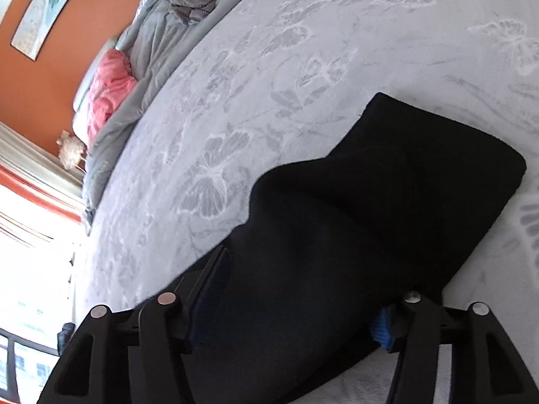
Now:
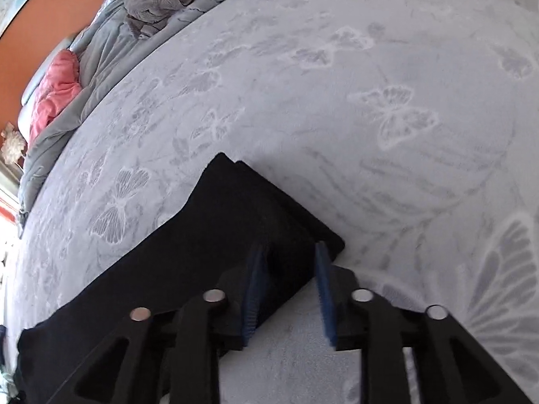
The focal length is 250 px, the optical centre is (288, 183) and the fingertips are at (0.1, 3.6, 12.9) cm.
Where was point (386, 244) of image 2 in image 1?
out of view
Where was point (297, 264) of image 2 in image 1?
[488, 195]
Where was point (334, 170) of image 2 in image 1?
[487, 95]
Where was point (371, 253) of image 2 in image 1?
out of view
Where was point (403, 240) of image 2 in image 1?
out of view
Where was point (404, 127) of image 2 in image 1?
[532, 55]
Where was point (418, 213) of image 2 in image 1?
out of view
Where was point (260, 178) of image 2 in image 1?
[419, 109]
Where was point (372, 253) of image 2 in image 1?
out of view
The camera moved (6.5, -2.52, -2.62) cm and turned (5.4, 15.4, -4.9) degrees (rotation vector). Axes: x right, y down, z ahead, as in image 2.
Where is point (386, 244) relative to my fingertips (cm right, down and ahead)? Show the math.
In image 1: out of view, so can't triangulate
Depth: about 13.7 cm
Right of the camera: about 5.8 cm
Down from the camera: about 3.6 cm
Offset = (right, down, depth) - fingertips = (5.8, 3.6, 13.7) - (0.1, 3.6, 12.9) = (5.7, 0.0, 0.8) cm
Would closing now pinch that exact spot? no
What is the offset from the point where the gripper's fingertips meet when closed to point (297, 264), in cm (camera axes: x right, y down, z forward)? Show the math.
In image 1: (488, 195)
Lens distortion: too large to triangulate
Depth: about 14.0 cm
Right of the camera: about 0.5 cm
Down from the camera: about 4.7 cm
Offset = (right, down, depth) - fingertips = (0.5, 4.7, 14.0) - (0.1, 3.6, 12.9) = (0.4, 1.1, 1.1) cm
Would closing now pinch that exact spot? maybe
